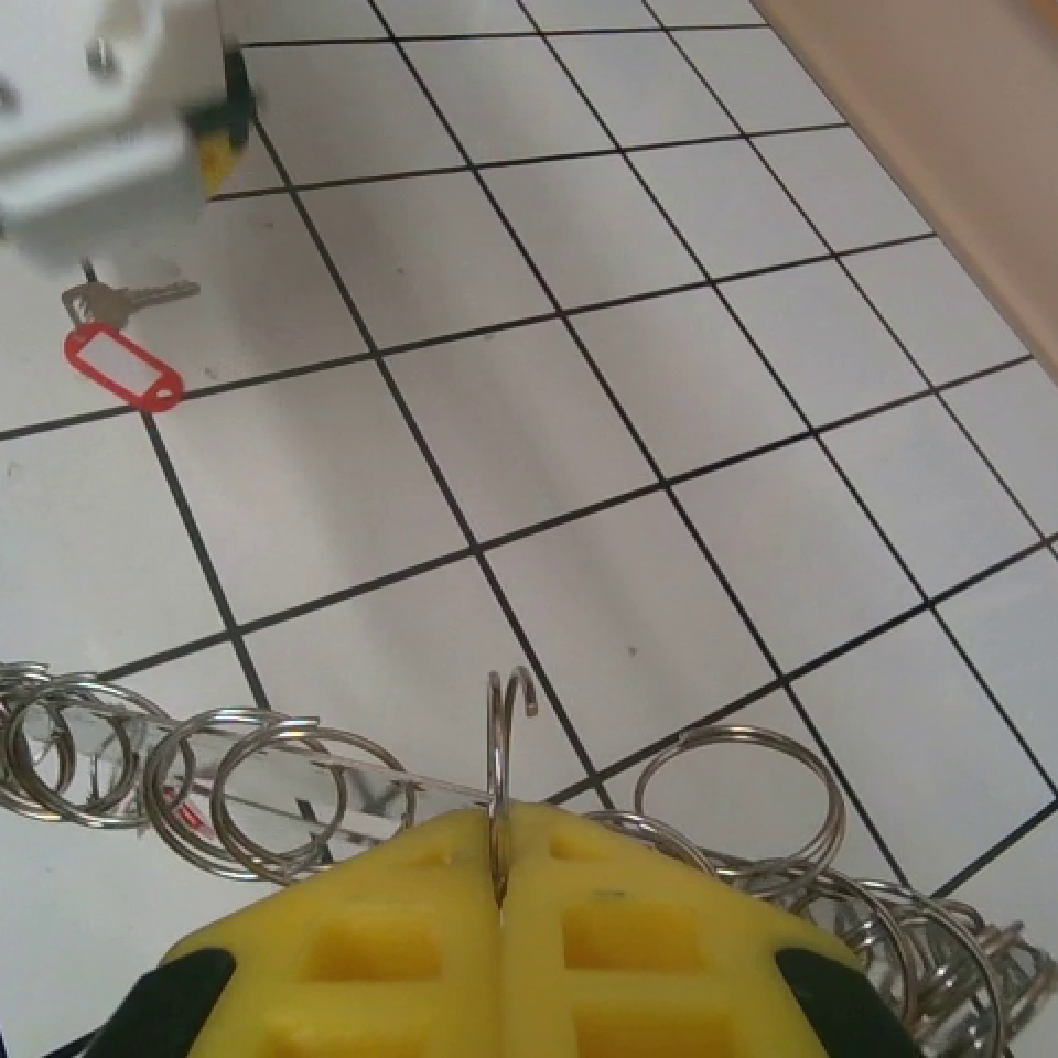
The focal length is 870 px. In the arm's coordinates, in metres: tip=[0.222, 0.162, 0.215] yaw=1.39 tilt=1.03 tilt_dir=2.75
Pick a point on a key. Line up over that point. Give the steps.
Key: at (131, 298)
Spot straight below the gripper: (277, 977)
Error right in the picture ≈ -0.087 m
Error up in the picture ≈ 0.246 m
Picture right, in the arm's axes = (cos(yaw), sin(yaw)) = (cos(1.39), sin(1.39)) = (0.180, 0.984)
Picture up, in the arm's axes = (-sin(yaw), cos(yaw)) = (-0.984, 0.180)
Move = error right × picture right + error up × picture up = -0.087 × (0.180, 0.984) + 0.246 × (-0.984, 0.180) = (-0.258, -0.041) m
Target = tip + move = (0.222, 0.162) + (-0.258, -0.041) = (-0.036, 0.121) m
Length of the move = √((-0.258)² + (-0.041)²) = 0.261 m
Lined up to begin with (within 0.02 m)? 0.261 ≥ 0.02, so no
